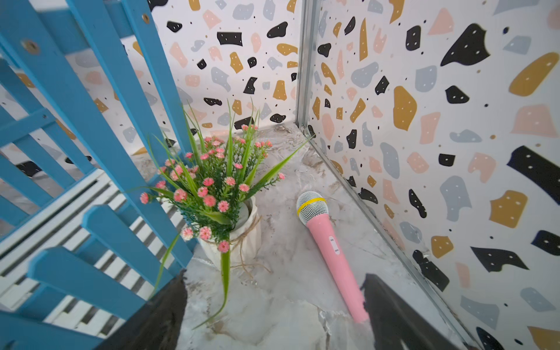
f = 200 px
In the photo, the pink toy microphone is found to the right of the gripper.
The along-axis distance from the fingertips to the pink toy microphone works out to 0.139 m.
